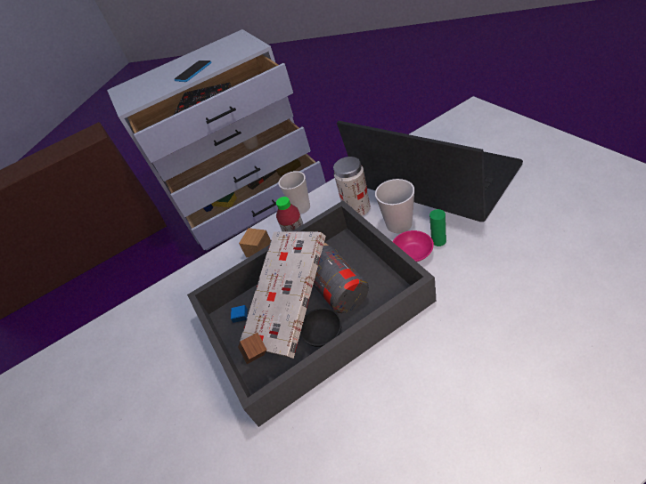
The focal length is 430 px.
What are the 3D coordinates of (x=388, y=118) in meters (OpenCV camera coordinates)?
(0.365, -0.693, 2.428)

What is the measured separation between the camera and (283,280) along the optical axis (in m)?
0.818

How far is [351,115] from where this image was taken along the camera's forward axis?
8.341ft

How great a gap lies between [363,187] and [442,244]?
0.217 meters

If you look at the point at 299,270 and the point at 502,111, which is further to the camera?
the point at 502,111

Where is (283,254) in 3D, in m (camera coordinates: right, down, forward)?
(-0.077, 0.025, 0.845)

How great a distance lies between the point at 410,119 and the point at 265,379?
1.913 metres

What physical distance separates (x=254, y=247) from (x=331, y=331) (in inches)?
11.16

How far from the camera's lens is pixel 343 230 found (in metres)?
1.025

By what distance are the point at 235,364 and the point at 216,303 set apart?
6.05 inches

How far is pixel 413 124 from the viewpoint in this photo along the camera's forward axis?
233.6 cm

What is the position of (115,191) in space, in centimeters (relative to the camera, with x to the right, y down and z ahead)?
(-95.9, -23.2, 196.4)

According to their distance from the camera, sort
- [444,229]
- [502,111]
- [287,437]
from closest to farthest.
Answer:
[287,437]
[444,229]
[502,111]

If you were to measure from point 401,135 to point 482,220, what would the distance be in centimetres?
25.9

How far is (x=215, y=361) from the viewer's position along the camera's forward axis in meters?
0.859

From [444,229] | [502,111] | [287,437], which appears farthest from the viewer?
[502,111]

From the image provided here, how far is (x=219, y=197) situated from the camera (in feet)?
5.792

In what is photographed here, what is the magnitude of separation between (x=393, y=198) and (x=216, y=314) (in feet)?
1.545

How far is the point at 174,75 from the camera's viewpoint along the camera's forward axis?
5.626 feet

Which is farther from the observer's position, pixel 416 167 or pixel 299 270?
pixel 416 167

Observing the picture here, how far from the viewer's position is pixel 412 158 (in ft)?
3.003

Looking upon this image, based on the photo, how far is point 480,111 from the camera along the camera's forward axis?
4.044ft
